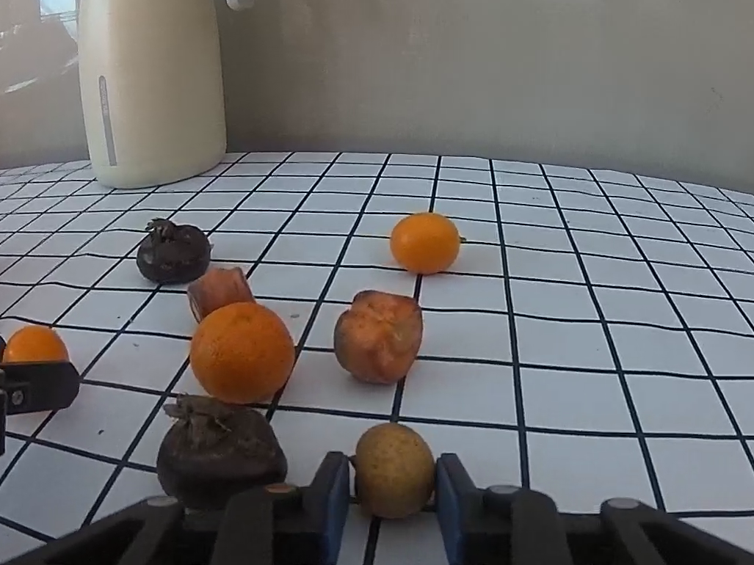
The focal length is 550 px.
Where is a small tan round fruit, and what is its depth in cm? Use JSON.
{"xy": [395, 470], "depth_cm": 13.5}
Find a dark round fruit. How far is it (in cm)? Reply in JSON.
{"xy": [220, 458], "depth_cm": 15.3}
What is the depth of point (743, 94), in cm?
42.9
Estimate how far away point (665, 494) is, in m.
0.166
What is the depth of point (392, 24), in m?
0.454
